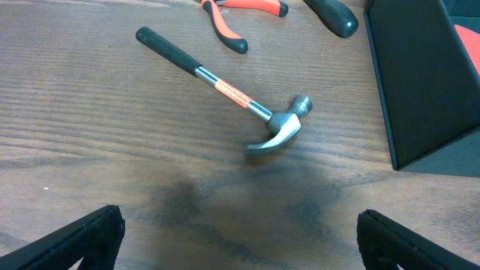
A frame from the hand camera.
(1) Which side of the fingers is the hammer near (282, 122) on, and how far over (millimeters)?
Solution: right: 31 mm
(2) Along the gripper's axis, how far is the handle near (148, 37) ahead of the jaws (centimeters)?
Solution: 18.0 cm
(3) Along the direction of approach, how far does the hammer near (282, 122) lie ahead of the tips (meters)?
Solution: 0.097 m
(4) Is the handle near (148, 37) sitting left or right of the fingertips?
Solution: left
